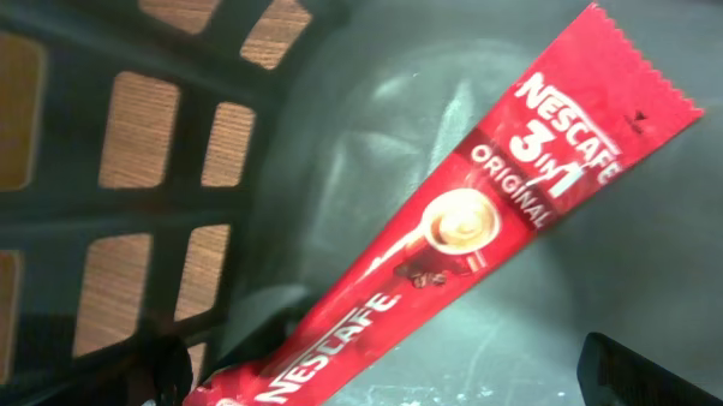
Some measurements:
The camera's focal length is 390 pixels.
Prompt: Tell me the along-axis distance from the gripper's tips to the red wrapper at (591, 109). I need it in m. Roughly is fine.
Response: Approximately 0.03 m.

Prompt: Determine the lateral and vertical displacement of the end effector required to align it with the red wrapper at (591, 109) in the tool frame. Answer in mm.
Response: Move the gripper 54 mm right and 53 mm up.

